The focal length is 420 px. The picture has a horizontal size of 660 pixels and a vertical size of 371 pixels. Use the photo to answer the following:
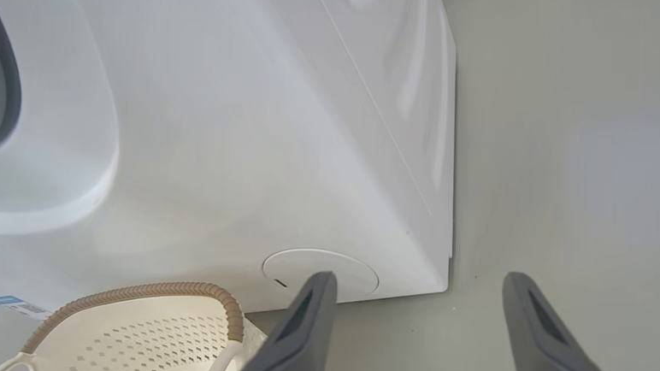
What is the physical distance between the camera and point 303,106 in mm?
233

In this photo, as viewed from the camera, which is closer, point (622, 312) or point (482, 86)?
point (622, 312)

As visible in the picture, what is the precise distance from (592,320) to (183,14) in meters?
0.36

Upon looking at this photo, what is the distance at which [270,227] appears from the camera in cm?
33.5

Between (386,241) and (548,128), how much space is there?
272 mm

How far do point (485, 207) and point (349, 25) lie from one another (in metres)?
0.26

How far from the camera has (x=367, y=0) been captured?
1.009 ft

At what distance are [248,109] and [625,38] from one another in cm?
49.6

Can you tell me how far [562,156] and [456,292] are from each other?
19.4cm

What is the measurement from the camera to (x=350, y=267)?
0.37 m

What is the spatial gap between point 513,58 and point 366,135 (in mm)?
399

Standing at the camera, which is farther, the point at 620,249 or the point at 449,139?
the point at 449,139

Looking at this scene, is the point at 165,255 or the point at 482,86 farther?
the point at 482,86

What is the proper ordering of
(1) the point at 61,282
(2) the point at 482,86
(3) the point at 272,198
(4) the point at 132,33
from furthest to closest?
(2) the point at 482,86, (1) the point at 61,282, (3) the point at 272,198, (4) the point at 132,33

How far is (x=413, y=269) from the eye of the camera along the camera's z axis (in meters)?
0.35

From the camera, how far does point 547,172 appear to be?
42.4 cm

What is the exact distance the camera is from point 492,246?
1.333ft

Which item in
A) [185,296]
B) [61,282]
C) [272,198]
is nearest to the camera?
[272,198]

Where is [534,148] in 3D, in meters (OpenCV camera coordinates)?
(0.234, -0.044, 0.451)

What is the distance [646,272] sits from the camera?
12.37 inches

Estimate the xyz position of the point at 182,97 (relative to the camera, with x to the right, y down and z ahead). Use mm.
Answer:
(-78, -47, 246)

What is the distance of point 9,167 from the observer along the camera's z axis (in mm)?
367

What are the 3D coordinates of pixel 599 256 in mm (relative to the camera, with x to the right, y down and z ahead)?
(247, 64, 344)
